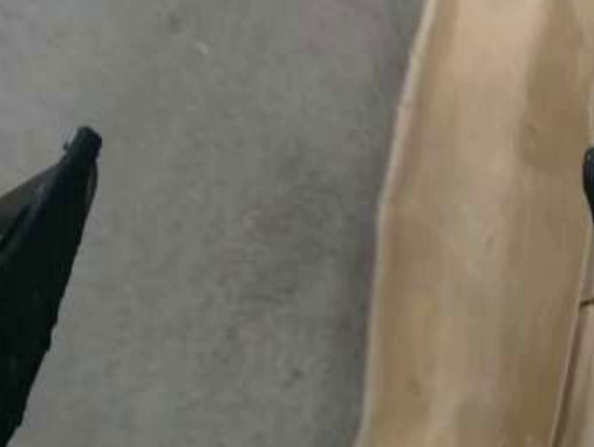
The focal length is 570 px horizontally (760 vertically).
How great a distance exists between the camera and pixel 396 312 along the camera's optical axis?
0.18 meters

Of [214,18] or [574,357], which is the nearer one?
[574,357]

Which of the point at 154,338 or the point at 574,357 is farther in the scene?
the point at 154,338

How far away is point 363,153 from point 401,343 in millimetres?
67

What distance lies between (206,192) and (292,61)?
5.2cm

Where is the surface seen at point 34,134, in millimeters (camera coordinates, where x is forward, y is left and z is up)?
(221, 101, 26)

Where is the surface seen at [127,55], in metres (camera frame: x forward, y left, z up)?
(0.228, 0.068, 0.050)

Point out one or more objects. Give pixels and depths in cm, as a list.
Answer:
- flat paper bag (487, 271): 17.2 cm

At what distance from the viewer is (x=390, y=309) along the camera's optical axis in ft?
0.59

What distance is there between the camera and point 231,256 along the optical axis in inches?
8.46

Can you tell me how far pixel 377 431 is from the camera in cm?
17.4

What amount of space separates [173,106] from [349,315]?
9.1cm

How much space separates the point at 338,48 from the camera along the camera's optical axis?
9.06 inches

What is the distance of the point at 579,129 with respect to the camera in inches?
6.81

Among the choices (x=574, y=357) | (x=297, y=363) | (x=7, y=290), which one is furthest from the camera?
(x=297, y=363)

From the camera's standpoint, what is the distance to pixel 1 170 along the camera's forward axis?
0.22 meters

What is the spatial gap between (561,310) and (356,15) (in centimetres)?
11.9

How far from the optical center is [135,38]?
0.23 metres
